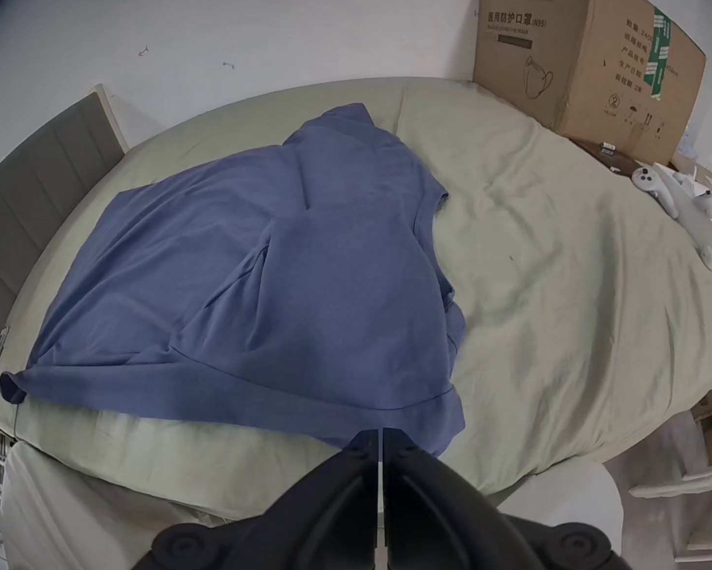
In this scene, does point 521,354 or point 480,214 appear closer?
point 521,354

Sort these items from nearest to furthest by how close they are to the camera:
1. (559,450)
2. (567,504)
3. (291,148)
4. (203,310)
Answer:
(567,504) < (559,450) < (203,310) < (291,148)

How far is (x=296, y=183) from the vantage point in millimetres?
347

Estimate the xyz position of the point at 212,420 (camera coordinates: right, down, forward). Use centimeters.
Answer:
(-10.5, 9.3, 16.7)

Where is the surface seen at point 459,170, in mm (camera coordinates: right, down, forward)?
(136, -159, 343)

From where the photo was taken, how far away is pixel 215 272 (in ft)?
0.841

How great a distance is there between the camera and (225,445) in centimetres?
15.8

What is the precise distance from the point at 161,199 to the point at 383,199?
1.239 feet

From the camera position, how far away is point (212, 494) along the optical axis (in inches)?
5.33

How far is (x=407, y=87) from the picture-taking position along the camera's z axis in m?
0.705

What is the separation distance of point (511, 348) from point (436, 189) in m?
0.202

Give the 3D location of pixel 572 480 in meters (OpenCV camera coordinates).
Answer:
(0.141, 0.124, 0.111)

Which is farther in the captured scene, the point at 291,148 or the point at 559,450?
the point at 291,148

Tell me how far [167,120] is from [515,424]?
1418 millimetres

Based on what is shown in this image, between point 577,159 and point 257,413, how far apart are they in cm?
64.0

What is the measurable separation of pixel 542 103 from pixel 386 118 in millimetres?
438

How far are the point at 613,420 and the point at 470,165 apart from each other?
1.154ft

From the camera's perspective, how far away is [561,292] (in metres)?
0.207

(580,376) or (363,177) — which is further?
(363,177)

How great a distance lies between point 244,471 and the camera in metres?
0.146

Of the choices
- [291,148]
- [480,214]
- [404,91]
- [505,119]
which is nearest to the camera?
[480,214]

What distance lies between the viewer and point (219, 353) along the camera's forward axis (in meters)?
0.190

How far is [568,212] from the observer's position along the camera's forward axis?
28.3cm
